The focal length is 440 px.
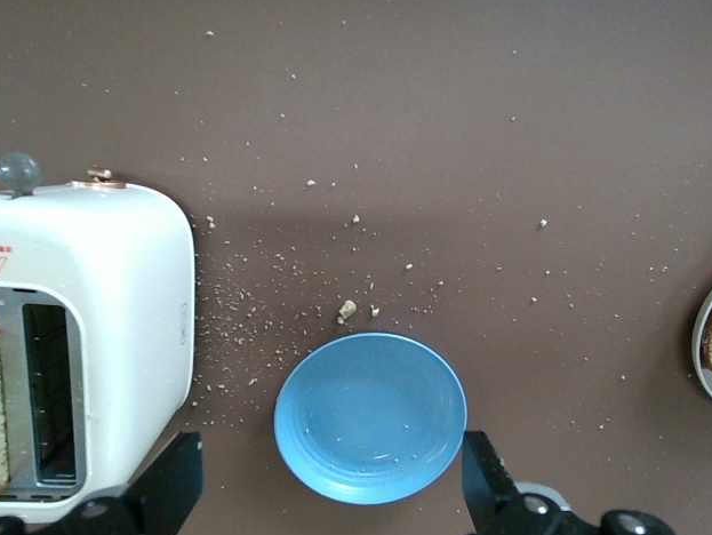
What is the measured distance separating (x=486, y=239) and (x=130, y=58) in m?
0.360

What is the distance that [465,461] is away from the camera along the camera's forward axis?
5.53 inches

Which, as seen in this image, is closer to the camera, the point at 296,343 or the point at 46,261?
the point at 46,261

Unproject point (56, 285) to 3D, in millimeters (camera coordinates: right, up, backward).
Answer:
(-176, -10, -260)

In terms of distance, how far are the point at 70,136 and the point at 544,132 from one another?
0.431 meters

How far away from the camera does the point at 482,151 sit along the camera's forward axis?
0.417m

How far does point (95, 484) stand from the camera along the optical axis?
0.291 meters

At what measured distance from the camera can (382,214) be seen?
42.5 cm

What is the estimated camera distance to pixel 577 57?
40.2 centimetres

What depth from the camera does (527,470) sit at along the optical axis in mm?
501

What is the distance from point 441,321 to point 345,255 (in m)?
0.121

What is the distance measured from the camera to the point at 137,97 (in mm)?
389

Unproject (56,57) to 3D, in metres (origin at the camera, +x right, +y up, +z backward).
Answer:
(-0.254, 0.178, -0.378)

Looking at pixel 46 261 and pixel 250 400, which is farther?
pixel 250 400

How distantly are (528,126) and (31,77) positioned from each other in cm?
44.1

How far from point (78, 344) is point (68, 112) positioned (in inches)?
9.13

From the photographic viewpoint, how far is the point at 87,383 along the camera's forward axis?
0.899 feet

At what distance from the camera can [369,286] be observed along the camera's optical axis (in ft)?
1.444

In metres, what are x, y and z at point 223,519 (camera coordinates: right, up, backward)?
(-0.149, -0.284, -0.494)

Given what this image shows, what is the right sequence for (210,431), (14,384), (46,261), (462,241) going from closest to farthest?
(46,261) < (14,384) < (462,241) < (210,431)

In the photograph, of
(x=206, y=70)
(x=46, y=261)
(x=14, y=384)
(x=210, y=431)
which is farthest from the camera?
(x=210, y=431)

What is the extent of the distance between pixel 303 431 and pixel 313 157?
28.2 centimetres

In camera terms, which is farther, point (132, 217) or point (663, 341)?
point (663, 341)
